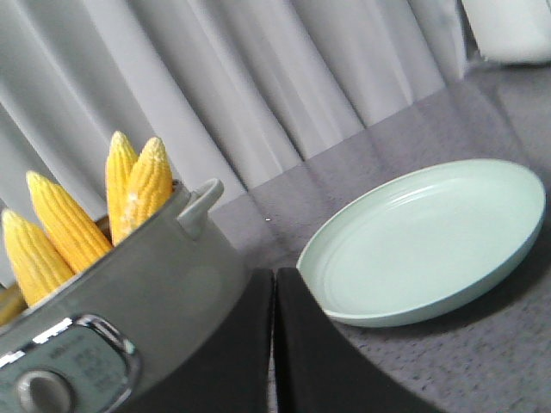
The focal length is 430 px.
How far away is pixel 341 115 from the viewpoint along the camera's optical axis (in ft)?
2.510

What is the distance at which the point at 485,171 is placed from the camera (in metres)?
0.351

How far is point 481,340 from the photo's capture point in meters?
0.243

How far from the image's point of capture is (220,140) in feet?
2.627

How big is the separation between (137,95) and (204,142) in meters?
0.144

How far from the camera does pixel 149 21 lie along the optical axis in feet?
2.403

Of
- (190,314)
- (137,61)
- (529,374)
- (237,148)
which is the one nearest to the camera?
(529,374)

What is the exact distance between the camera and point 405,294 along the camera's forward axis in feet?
0.980

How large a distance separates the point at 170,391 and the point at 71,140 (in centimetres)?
85.4

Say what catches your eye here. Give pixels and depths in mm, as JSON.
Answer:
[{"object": "green plate", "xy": [430, 240], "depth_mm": 339}, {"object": "cooker", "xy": [147, 292], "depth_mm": 318}]

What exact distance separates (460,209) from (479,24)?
1.324 feet

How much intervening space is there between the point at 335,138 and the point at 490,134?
336 millimetres

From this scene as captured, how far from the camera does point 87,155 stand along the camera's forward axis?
830 mm

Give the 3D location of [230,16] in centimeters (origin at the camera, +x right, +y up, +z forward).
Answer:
(-7.6, 30.0, 72.2)

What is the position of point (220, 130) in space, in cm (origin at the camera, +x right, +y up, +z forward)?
(-10.2, 11.9, 79.7)

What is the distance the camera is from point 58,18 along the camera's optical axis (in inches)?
29.33

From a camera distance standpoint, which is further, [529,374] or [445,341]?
[445,341]

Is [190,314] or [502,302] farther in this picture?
[190,314]
